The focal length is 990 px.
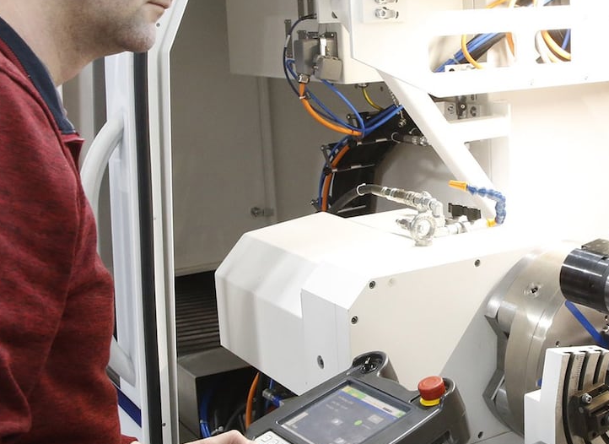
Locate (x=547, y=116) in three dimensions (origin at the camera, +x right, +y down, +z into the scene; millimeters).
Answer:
(546, -240, 2196)

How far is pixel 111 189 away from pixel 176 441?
0.56 metres

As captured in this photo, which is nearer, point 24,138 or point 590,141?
point 24,138

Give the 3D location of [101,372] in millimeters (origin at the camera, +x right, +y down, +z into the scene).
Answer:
(-195, 147, 1007)

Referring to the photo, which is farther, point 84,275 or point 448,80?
point 448,80

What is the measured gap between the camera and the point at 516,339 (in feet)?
5.54

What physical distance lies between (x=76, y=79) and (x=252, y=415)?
94 centimetres

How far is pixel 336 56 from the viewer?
7.12 feet

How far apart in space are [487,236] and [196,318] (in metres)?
1.33

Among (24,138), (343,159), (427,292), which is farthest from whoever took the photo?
(343,159)

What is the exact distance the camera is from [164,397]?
212 centimetres

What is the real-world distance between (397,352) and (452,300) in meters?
0.14

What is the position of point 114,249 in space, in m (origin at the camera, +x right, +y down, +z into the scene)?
(-0.40, 0.06, 2.22)

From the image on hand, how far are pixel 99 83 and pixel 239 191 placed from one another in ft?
2.85

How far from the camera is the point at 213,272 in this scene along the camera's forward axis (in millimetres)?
3276

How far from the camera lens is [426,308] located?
1.72 meters

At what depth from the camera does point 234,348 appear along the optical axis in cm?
216

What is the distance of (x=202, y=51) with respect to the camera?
308 centimetres

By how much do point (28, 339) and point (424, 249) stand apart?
1051mm

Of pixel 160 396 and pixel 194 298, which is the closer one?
pixel 160 396

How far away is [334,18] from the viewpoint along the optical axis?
2126 millimetres

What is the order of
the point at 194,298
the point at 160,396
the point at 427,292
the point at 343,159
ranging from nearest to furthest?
the point at 427,292
the point at 160,396
the point at 343,159
the point at 194,298

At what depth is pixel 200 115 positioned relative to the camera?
3120mm
